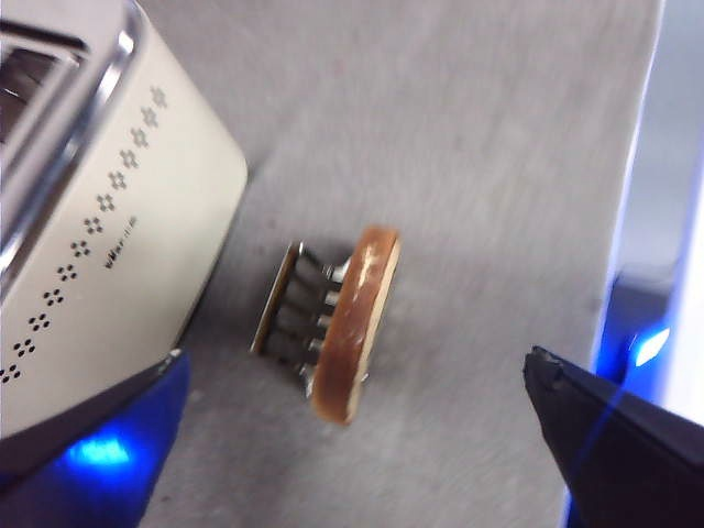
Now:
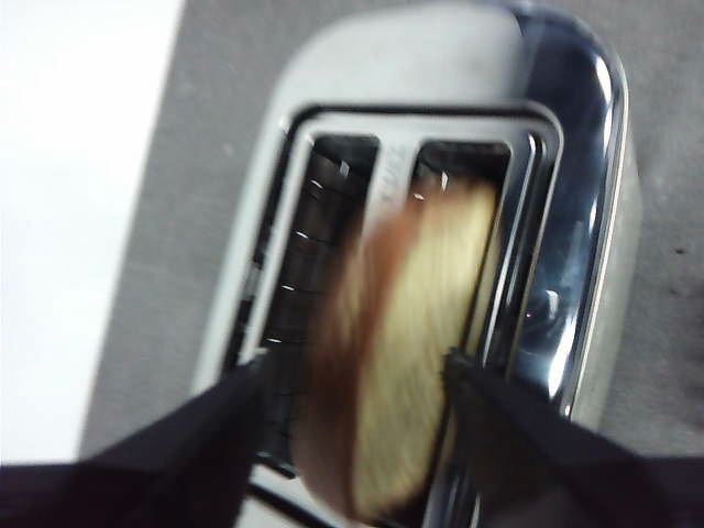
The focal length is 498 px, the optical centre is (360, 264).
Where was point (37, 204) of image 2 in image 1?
out of view
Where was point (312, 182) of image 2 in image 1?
out of view
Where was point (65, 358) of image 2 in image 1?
out of view
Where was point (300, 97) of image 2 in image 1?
out of view
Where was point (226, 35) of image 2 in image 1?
out of view
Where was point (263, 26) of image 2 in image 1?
out of view
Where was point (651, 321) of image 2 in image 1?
[248, 270]
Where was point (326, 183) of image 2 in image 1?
out of view
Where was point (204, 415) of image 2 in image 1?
on the gripper
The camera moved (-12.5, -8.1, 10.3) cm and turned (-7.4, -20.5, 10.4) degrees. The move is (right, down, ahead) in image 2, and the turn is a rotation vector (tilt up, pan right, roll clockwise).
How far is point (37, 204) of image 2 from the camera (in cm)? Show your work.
In image 1: out of view, so can't triangulate
Depth ≈ 47.7 cm
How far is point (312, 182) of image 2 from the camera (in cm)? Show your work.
In image 1: out of view, so can't triangulate
Depth ≈ 24.0 cm
